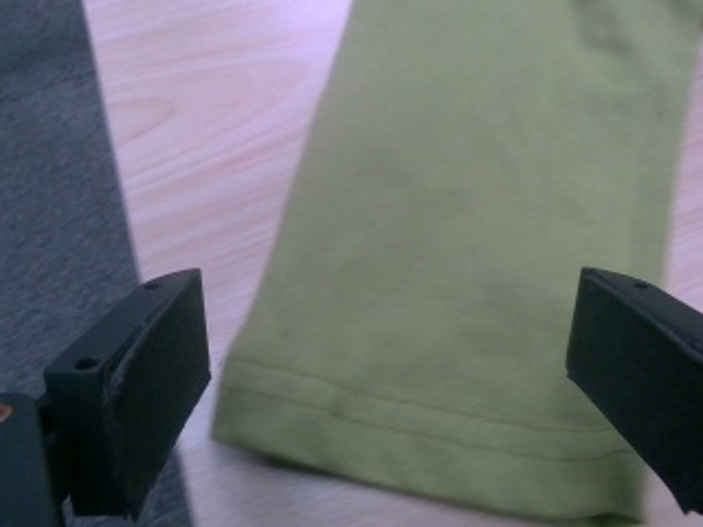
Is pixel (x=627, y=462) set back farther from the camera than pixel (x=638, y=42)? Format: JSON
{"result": false}
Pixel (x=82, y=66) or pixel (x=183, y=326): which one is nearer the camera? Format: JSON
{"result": "pixel (x=183, y=326)"}
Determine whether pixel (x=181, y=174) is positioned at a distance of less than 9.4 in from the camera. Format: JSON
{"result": true}
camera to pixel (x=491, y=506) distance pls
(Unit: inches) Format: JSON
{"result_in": 4.2}
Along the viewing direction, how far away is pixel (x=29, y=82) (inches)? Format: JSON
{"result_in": 41.9}
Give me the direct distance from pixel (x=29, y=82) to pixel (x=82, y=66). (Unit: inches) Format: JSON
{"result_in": 4.8}
